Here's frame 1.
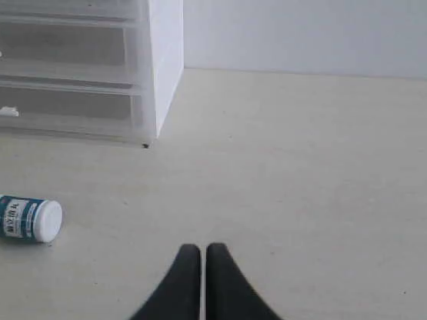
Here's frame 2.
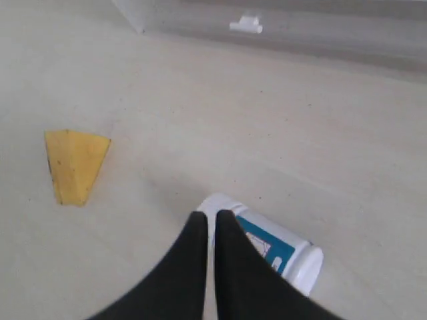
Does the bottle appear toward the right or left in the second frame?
Right

